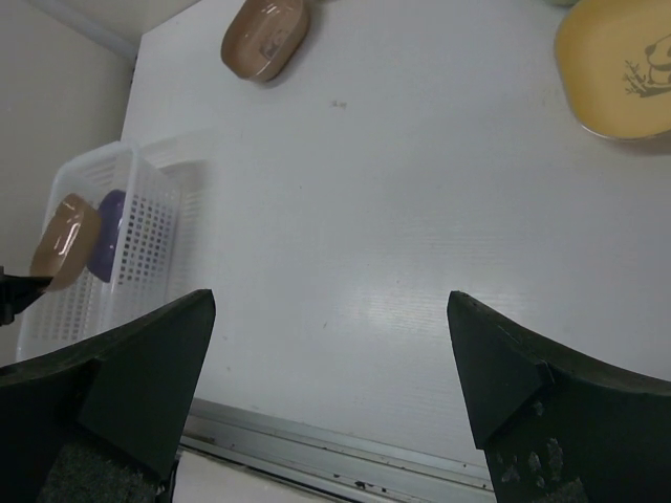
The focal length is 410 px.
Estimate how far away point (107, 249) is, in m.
0.60
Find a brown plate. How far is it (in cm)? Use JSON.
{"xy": [64, 250], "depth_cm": 58.6}
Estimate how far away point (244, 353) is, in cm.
51.8
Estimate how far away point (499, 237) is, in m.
0.37
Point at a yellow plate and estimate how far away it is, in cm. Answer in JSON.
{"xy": [613, 42], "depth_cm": 34.9}
